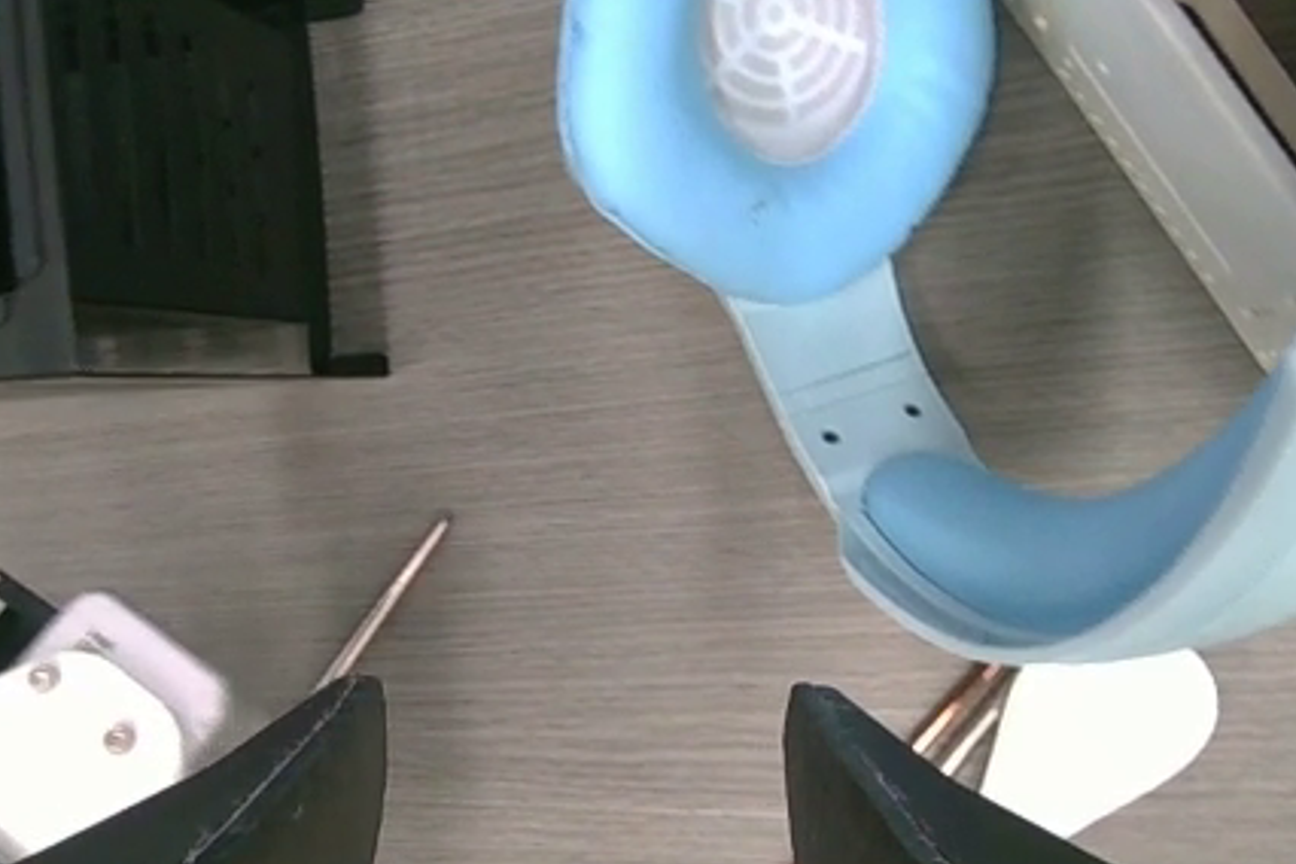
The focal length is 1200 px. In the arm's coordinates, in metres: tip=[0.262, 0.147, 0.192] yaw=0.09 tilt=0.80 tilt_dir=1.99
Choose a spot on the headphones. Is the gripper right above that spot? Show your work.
Headphones: at (774, 77)
Where the gripper would land: (799, 550)
Gap right in the image ≈ -0.001 m
Gap up in the image ≈ 0.110 m
Image right, in the arm's axes = (cos(yaw), sin(yaw)) = (cos(0.09), sin(0.09)) = (0.996, 0.090)
Image up, in the arm's axes = (-sin(yaw), cos(yaw)) = (-0.090, 0.996)
Move = gap right × image right + gap up × image up = -0.001 × (0.996, 0.090) + 0.110 × (-0.090, 0.996) = (-0.011, 0.109) m
Target = tip + move = (0.262, 0.147) + (-0.011, 0.109) = (0.251, 0.256) m
Distance to move = √((-0.011)² + 0.109²) = 0.110 m
Lined up (within 0.02 m)? 0.110 ≥ 0.02, so no
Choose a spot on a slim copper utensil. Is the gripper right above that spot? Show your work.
Slim copper utensil: at (972, 701)
Where the gripper would land: (799, 550)
Gap right in the image ≈ 0.046 m
Gap up in the image ≈ -0.037 m
Image right, in the arm's axes = (cos(yaw), sin(yaw)) = (cos(0.09), sin(0.09)) = (0.996, 0.090)
Image up, in the arm's axes = (-sin(yaw), cos(yaw)) = (-0.090, 0.996)
Move = gap right × image right + gap up × image up = 0.046 × (0.996, 0.090) + (-0.037) × (-0.090, 0.996) = (0.049, -0.033) m
Target = tip + move = (0.262, 0.147) + (0.049, -0.033) = (0.311, 0.114) m
Distance to move = √(0.049² + (-0.033)²) = 0.059 m
Lined up (within 0.02 m)? 0.059 ≥ 0.02, so no
